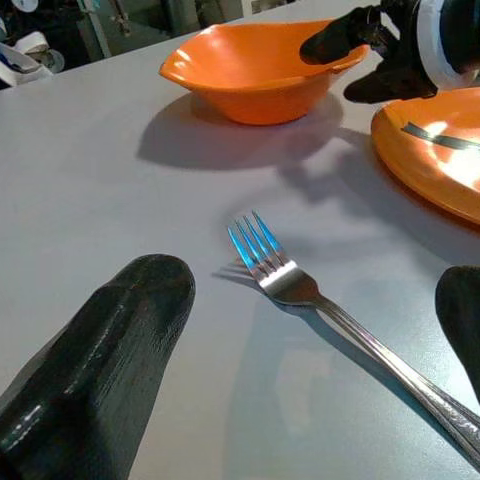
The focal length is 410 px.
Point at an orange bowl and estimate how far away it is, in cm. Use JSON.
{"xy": [246, 69], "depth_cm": 44.2}
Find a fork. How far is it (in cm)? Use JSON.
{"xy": [281, 279], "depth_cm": 23.1}
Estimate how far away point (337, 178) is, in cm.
30.4
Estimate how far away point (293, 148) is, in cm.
34.4
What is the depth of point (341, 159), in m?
0.32
